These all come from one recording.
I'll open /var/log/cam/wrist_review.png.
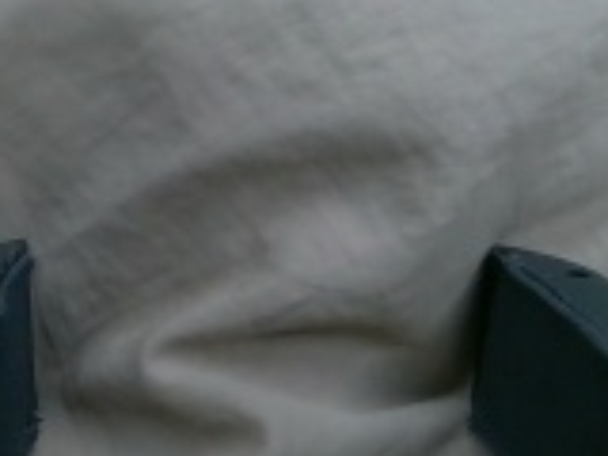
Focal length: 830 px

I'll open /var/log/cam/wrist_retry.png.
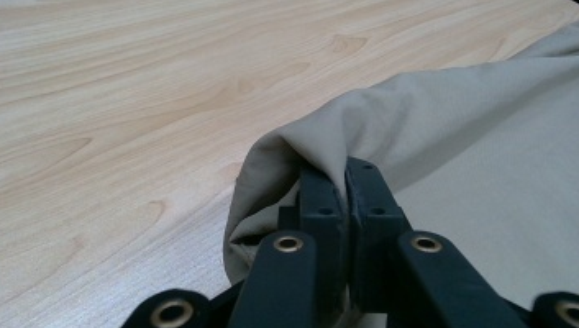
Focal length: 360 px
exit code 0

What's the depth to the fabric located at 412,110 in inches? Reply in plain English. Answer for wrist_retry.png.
The distance from the camera to the fabric located at 412,110 is 4.7 inches.

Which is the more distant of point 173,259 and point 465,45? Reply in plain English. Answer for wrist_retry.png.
Measured from the camera, the farther of point 173,259 and point 465,45 is point 465,45.

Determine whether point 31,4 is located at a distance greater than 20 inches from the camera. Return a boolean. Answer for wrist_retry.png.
false

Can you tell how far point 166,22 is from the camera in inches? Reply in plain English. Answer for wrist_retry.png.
The distance from the camera to point 166,22 is 11.6 inches.

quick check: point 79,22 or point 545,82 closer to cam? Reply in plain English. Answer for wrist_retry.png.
Between point 545,82 and point 79,22, the nearer to the camera turns out to be point 545,82.

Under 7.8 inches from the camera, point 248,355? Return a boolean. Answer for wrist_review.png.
true

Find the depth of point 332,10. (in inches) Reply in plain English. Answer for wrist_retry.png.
The scene depth at point 332,10 is 13.2 inches.

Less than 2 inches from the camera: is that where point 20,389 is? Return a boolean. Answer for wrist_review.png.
false

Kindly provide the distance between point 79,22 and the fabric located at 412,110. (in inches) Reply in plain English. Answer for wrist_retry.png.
Taking depth into account, point 79,22 and the fabric located at 412,110 are 10.9 inches apart.

